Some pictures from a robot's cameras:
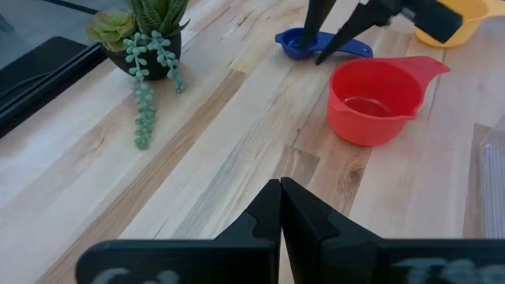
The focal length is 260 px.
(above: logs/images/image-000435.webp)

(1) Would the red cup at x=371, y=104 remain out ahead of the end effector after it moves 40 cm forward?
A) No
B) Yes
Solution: A)
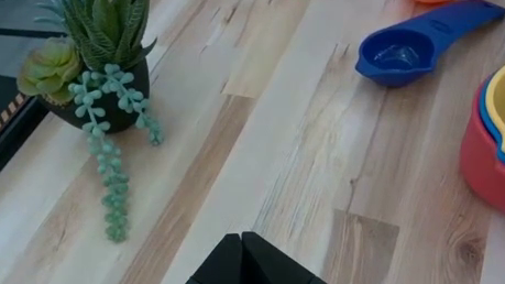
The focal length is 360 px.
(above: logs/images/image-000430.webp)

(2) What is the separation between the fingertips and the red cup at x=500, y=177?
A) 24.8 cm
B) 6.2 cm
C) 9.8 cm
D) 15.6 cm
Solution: D)
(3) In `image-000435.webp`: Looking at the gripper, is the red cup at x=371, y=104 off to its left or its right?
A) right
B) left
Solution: A)
